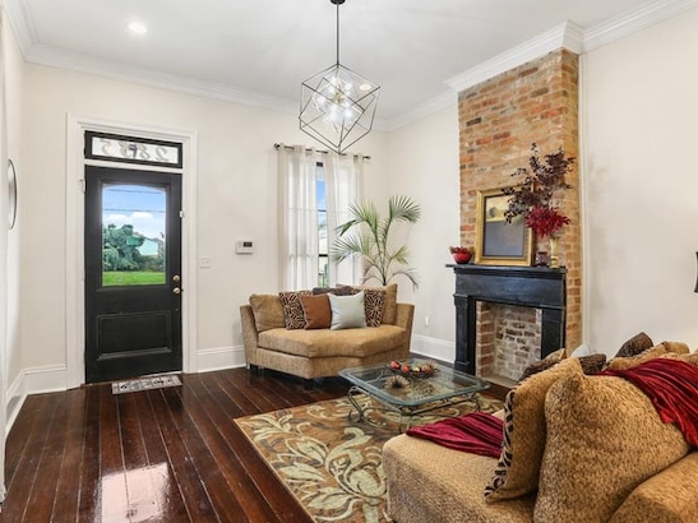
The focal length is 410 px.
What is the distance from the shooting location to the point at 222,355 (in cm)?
449

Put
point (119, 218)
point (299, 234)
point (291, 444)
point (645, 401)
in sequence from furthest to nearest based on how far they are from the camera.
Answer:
point (299, 234) → point (119, 218) → point (291, 444) → point (645, 401)

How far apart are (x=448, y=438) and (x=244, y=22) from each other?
3363 millimetres

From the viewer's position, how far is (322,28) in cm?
339

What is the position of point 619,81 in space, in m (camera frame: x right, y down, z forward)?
(2.24, -1.50, 3.46)

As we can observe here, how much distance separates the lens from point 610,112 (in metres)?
3.51

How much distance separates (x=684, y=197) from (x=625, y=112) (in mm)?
835

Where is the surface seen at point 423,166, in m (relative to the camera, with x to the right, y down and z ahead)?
(0.94, -1.22, 5.27)

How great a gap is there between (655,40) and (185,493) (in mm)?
4520

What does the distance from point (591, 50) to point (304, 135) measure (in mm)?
3057

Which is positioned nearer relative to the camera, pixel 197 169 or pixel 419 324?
pixel 197 169

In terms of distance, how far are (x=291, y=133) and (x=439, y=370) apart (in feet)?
11.0

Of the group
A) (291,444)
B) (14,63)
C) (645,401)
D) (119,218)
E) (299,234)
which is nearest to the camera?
(645,401)

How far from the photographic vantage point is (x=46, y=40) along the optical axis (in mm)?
3461

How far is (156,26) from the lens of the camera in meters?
3.30

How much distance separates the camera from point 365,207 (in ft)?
18.3

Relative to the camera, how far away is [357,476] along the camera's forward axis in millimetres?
2313

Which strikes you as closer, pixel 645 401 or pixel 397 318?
pixel 645 401

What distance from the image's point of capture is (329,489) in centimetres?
219

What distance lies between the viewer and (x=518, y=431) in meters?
1.21

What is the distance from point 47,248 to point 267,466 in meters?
2.94

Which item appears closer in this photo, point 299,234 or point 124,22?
point 124,22

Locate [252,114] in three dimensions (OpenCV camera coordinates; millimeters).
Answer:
(-1148, -1736, 4740)
